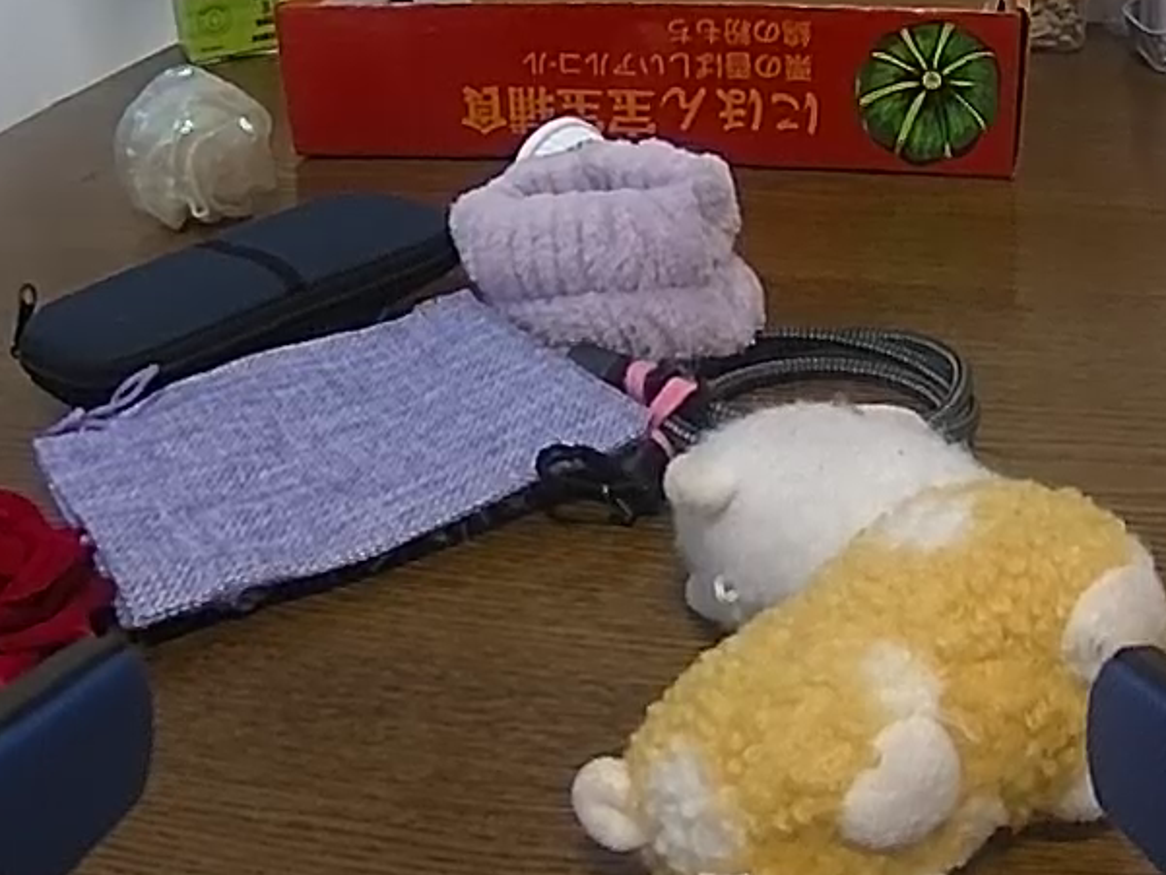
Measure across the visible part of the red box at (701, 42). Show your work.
Real span ≈ 32.2 cm
Edge pixels: (277, 29), (1024, 53)
Span in pixels = √((1024 − 277)² + (53 − 29)²) = 747 px
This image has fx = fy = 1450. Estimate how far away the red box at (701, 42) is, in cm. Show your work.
Distance from the camera = focal length × real span ÷ span in pixels = 1450 × 32.2 ÷ 747 = 62.5 cm
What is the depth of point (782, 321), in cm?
46.2
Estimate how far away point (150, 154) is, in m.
0.55
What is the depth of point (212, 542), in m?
0.33
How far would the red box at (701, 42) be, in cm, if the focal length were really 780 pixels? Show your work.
Distance from the camera = focal length × real span ÷ span in pixels = 780 × 32.2 ÷ 747 = 33.6 cm
